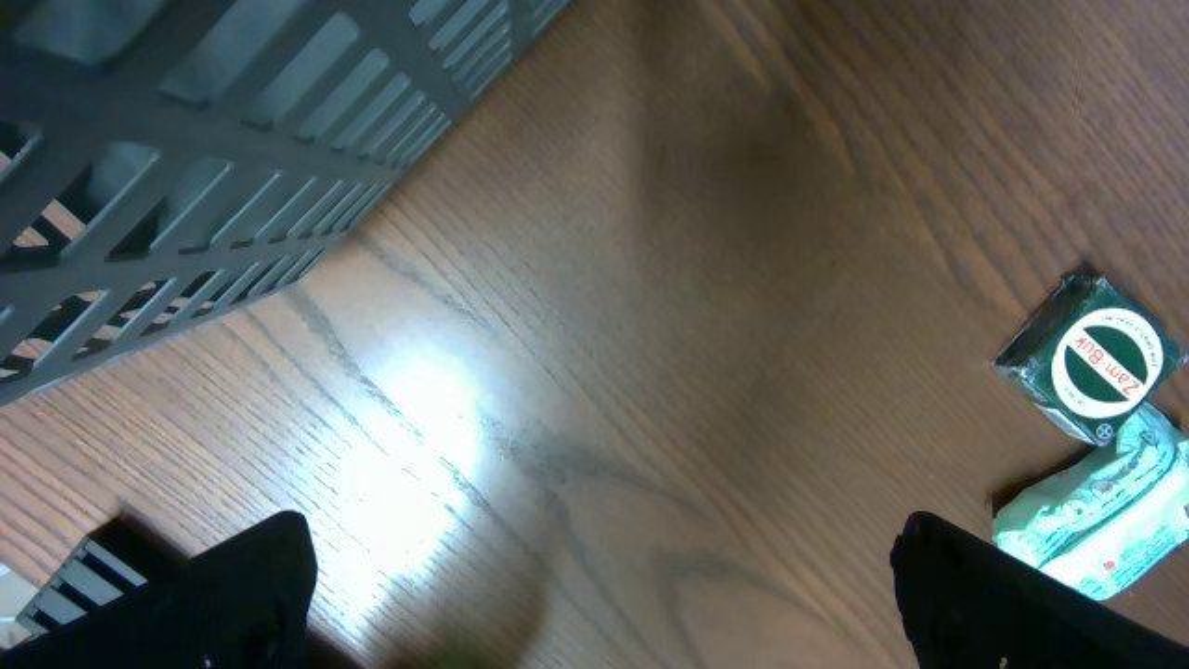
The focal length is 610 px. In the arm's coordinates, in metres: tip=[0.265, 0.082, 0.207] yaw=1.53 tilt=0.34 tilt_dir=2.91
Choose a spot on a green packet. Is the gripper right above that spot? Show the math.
Green packet: at (1091, 354)
Going straight down, the gripper lands at: (569, 351)
Error right in the image ~ 0.259 m
Error up in the image ~ 0.003 m
Image right, in the arm's axes = (cos(yaw), sin(yaw)) = (cos(1.53), sin(1.53)) = (0.041, 0.999)
Image up, in the arm's axes = (-sin(yaw), cos(yaw)) = (-0.999, 0.041)
Move = error right * image right + error up * image up = 0.259 * (0.041, 0.999) + 0.003 * (-0.999, 0.041) = (0.008, 0.259) m
New position = tip + move = (0.265, 0.082) + (0.008, 0.259) = (0.273, 0.341) m
Length of the move = sqrt(0.008**2 + 0.259**2) = 0.259 m
Lined up (within 0.02 m)? 0.259 >= 0.02, so no
